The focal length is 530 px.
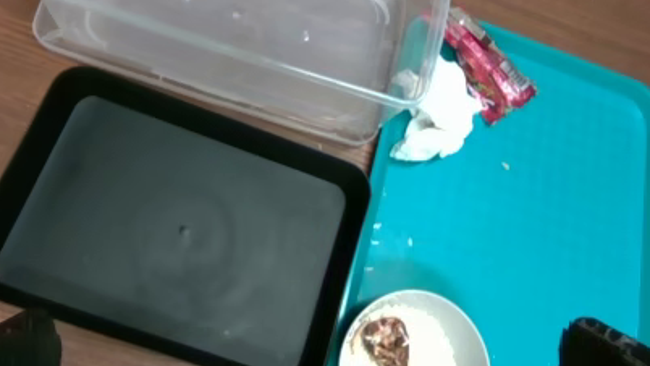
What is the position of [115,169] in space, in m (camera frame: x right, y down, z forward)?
(-0.173, -0.012, 0.430)

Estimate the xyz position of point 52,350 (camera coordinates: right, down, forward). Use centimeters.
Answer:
(-4.9, 3.0, 9.5)

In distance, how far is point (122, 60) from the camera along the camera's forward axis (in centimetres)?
44.3

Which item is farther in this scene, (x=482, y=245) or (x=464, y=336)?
(x=482, y=245)

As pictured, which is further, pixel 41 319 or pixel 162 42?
pixel 162 42

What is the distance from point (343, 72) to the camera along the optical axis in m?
0.50

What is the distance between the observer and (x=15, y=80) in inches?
16.87

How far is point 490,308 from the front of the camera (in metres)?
0.48

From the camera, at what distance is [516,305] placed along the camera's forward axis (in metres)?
0.48

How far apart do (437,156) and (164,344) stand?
0.950 ft

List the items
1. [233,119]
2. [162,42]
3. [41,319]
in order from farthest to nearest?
[233,119] → [162,42] → [41,319]

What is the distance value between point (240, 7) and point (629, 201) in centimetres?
43.6

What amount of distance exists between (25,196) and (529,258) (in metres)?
0.44

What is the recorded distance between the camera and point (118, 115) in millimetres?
441

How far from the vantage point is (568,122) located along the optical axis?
54.9cm

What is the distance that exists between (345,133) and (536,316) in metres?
0.24

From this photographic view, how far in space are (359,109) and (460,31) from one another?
5.89 inches

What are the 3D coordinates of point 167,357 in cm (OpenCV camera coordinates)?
(-12.1, 13.3, 40.6)

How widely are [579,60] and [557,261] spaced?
21.5cm

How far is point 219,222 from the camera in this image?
440mm

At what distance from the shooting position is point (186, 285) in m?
0.42

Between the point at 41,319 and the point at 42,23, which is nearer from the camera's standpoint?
the point at 41,319

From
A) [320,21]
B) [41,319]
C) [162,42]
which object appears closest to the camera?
[41,319]
